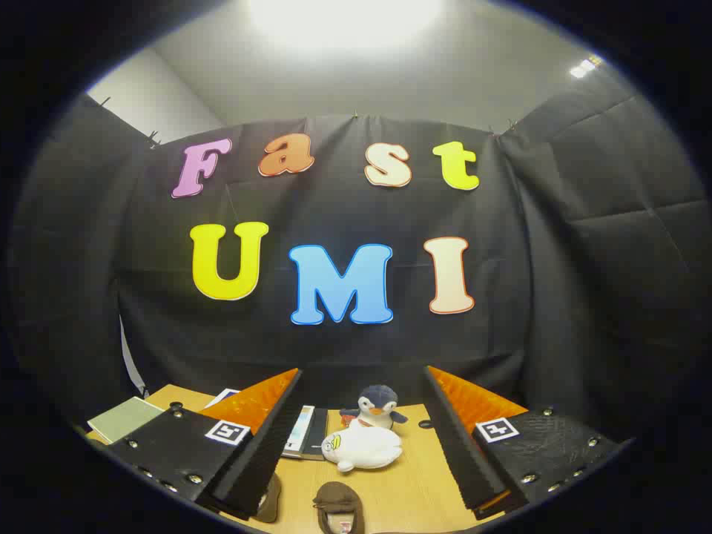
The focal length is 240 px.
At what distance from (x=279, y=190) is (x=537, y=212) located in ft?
3.484

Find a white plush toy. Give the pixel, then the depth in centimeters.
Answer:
(360, 448), 38.3 centimeters

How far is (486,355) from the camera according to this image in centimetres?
80.6

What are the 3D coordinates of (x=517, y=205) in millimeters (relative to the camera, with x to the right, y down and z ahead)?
(709, -321, 879)

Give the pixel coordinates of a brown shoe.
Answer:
(337, 506)

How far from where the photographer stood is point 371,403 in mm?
486

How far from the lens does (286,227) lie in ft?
2.797

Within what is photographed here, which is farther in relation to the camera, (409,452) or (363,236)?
(363,236)

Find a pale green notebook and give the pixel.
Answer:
[124, 417]

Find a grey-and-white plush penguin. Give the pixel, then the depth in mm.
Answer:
(377,406), 482 mm

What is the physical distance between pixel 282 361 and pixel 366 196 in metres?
0.762

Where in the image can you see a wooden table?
(401, 489)

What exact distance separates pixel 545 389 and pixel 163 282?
64.17 inches

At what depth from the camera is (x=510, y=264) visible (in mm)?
845

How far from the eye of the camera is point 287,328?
2.665ft

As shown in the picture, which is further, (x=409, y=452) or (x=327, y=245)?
(x=327, y=245)

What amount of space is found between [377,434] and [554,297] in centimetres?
81.7

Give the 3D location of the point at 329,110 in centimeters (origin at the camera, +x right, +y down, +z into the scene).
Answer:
(-20.1, -128.6, 138.9)

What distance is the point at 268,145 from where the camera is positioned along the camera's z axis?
0.894 meters

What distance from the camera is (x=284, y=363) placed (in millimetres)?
797

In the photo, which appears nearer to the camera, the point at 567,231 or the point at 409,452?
the point at 409,452

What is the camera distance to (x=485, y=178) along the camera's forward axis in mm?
903
